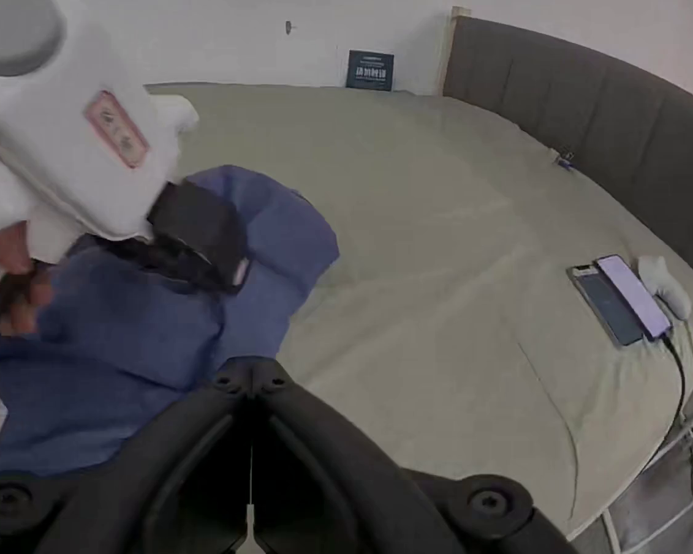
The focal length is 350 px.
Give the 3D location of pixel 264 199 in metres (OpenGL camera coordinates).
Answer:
(-0.074, 0.070, -0.307)

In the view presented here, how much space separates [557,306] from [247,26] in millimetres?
1056

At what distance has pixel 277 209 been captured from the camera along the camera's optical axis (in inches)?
12.07

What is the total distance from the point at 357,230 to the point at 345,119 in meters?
0.423

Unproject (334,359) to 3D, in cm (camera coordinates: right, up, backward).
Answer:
(-0.8, -6.9, -28.8)

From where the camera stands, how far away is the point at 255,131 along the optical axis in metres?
0.594

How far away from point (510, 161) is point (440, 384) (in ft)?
1.849

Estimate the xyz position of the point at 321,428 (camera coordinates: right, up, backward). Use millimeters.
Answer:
(-4, -35, -76)

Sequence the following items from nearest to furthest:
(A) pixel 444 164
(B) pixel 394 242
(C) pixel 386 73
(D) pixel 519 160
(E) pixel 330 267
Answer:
(E) pixel 330 267, (B) pixel 394 242, (A) pixel 444 164, (D) pixel 519 160, (C) pixel 386 73

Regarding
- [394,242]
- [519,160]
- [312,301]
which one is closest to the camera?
[312,301]

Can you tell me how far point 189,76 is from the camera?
2.846ft

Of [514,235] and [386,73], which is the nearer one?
[514,235]

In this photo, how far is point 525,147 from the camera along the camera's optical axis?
2.409 ft

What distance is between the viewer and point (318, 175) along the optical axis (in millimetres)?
496

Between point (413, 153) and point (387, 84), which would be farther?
point (387, 84)

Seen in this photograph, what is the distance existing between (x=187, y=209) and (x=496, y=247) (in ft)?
1.305

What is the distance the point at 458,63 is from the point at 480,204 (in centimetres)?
79.7

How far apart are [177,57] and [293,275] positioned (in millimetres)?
950

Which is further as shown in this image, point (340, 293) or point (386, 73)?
point (386, 73)

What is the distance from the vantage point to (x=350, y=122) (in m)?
0.705

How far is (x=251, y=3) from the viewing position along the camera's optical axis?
0.791m

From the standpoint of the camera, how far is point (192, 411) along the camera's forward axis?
0.253 feet

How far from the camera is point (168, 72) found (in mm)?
835
